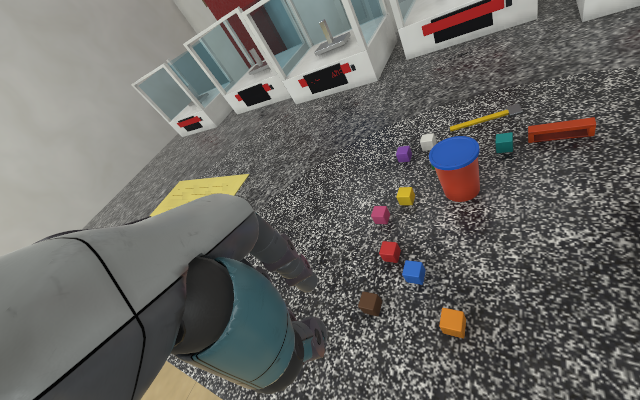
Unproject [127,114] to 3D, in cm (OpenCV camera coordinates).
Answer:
(-172.8, -76.7, 250.7)

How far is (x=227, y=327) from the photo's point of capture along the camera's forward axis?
89 millimetres

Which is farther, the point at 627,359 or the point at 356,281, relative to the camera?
the point at 356,281

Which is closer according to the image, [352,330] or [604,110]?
[352,330]

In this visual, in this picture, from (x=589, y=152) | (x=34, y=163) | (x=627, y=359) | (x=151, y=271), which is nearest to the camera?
(x=151, y=271)

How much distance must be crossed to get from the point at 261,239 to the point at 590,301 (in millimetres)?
512

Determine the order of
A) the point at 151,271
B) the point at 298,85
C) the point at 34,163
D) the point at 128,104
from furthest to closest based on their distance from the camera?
the point at 128,104 → the point at 34,163 → the point at 298,85 → the point at 151,271

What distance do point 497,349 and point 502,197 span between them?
30.5 centimetres

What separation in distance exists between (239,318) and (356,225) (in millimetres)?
649

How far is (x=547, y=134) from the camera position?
24.81 inches

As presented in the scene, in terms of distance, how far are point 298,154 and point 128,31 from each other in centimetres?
253.3

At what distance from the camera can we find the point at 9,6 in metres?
1.94

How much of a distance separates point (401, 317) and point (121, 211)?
1834 millimetres

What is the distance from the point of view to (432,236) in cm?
60.4

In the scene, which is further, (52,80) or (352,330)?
(52,80)

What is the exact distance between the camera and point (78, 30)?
2.24 m

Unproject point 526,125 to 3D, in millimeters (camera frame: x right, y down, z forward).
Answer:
(504, -182, 681)

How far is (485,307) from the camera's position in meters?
0.47

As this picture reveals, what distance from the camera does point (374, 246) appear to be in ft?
2.16

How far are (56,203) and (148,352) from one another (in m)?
2.84

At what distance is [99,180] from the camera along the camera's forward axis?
7.667 ft

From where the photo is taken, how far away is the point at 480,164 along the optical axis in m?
0.67

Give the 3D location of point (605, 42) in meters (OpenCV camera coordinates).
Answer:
(0.755, -0.417, 0.739)
